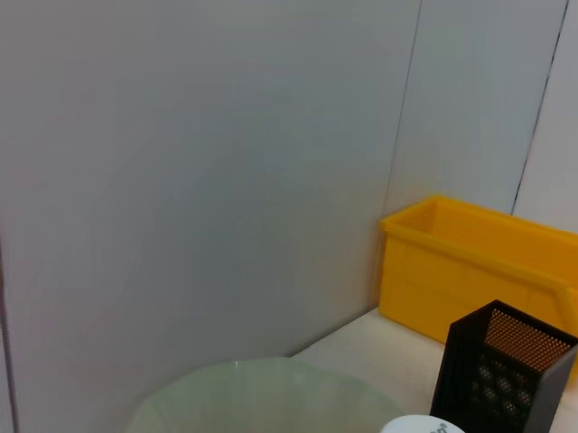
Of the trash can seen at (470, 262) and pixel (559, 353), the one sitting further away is the trash can seen at (470, 262).
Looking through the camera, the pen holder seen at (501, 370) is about 39 cm away.
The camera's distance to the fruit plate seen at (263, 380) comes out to 44 cm.
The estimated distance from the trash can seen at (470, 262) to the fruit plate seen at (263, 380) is 23 cm.
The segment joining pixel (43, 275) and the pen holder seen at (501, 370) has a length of 31 cm.
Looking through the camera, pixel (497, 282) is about 52 cm away.
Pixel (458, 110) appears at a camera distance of 65 cm.
